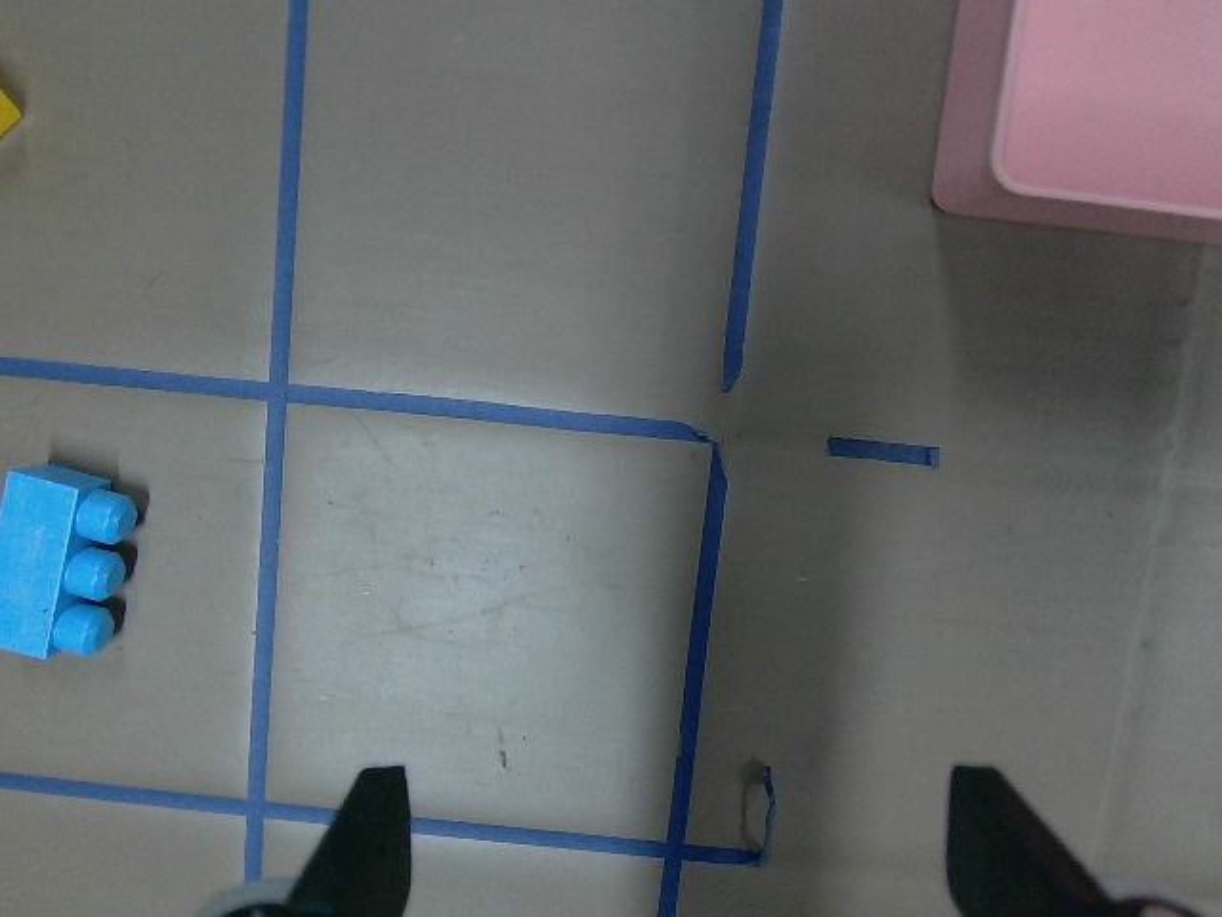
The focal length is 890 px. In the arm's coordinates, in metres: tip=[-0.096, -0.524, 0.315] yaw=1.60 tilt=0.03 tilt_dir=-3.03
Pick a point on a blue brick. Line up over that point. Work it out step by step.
Blue brick: pixel (58, 514)
Spot straight below the gripper: (645, 521)
Gap right in the picture ≈ -0.301 m
Gap up in the picture ≈ 0.015 m
Picture right, in the arm's axes = (cos(yaw), sin(yaw)) = (cos(1.60), sin(1.60)) = (-0.029, 1.000)
Picture up, in the arm's axes = (-sin(yaw), cos(yaw)) = (-1.000, -0.029)
Move = gap right * picture right + gap up * picture up = -0.301 * (-0.029, 1.000) + 0.015 * (-1.000, -0.029) = (-0.006, -0.301) m
Target = tip + move = (-0.096, -0.524) + (-0.006, -0.301) = (-0.102, -0.825) m
Length of the move = sqrt((-0.006)^2 + (-0.301)^2) = 0.301 m
Lined up to begin with (within 0.02 m)? 0.301 >= 0.02, so no
